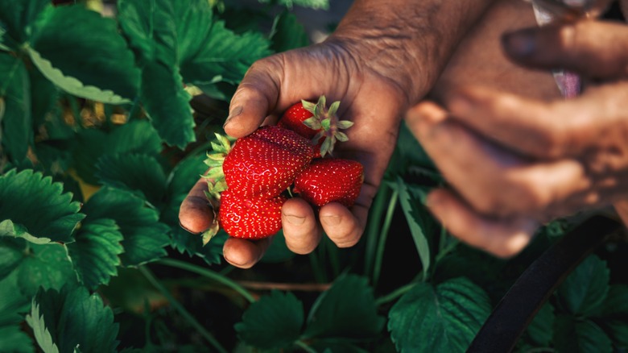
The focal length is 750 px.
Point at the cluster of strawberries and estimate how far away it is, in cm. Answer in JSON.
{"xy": [280, 170], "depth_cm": 32.4}
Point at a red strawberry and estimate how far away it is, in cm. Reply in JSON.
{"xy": [266, 162], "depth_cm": 32.1}
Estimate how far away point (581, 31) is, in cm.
21.5
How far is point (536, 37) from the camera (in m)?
0.211
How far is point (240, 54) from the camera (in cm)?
39.6
